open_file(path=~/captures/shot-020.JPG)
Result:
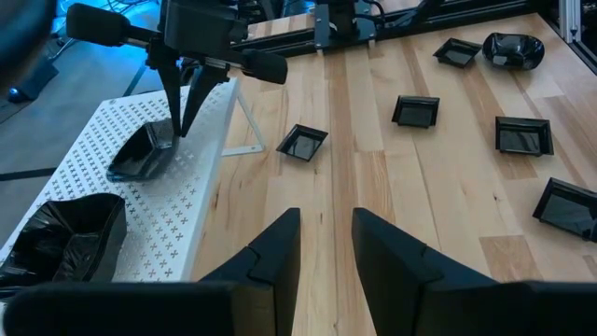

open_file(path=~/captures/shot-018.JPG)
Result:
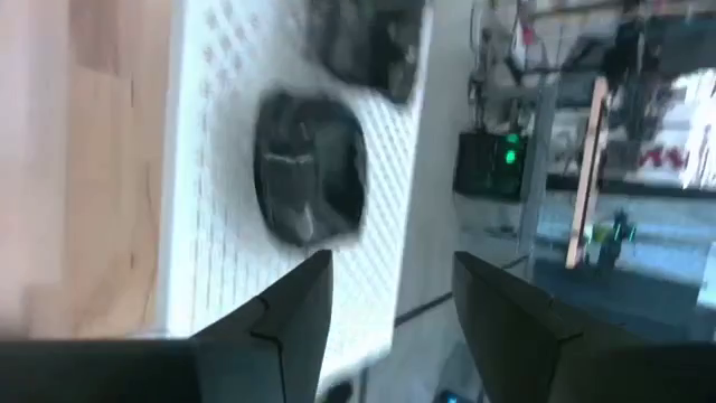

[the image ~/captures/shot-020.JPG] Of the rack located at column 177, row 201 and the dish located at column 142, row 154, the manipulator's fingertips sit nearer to the rack.
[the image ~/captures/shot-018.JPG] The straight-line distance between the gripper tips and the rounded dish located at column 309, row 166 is 5.0 in.
